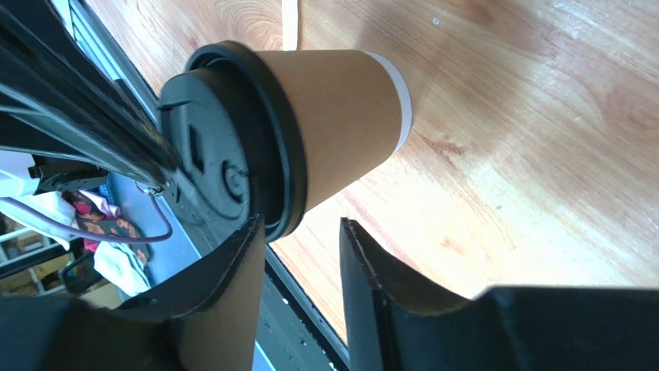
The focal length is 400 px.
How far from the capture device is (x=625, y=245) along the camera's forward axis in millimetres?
158

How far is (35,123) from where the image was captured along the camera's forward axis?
107mm

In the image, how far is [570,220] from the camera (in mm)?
169

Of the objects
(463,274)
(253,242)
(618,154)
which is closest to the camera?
(253,242)

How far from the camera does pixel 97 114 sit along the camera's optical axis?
105 mm

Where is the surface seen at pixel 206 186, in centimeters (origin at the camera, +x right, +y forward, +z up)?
(-5.5, 17.2, 0.0)

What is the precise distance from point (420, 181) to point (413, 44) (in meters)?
0.071

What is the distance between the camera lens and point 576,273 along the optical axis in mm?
175

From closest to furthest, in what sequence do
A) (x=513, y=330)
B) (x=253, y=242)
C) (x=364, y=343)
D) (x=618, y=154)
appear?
(x=513, y=330), (x=364, y=343), (x=253, y=242), (x=618, y=154)

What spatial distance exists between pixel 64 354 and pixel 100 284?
435.4 centimetres

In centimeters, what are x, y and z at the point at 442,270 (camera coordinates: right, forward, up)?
(6.3, 22.9, -4.8)

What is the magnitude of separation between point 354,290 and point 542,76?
0.117 m

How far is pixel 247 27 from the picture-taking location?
0.287 meters

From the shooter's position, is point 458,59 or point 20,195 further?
point 20,195

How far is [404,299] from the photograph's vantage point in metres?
0.076

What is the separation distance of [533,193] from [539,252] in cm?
2.8

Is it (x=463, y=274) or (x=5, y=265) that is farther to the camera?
(x=5, y=265)

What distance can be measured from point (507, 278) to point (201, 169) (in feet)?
0.511

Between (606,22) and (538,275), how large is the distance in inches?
4.25

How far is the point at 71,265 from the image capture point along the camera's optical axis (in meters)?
3.650

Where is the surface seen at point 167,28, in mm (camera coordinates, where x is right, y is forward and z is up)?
(-163, 384, 159)

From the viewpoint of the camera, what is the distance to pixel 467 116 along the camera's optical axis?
18.7 centimetres
